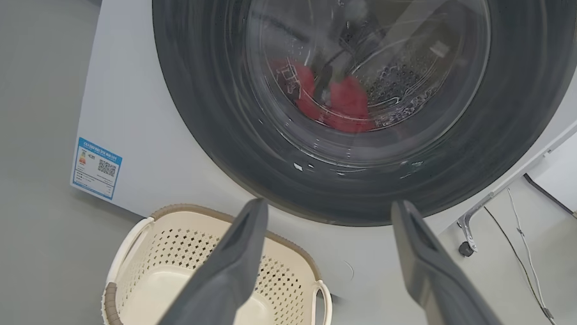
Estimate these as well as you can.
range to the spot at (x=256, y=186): 17.5 in.
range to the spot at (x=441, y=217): 18.8 in.
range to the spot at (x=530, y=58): 12.2 in.
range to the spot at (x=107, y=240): 21.4 in.
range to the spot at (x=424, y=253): 2.8 in.
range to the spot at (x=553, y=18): 10.8 in.
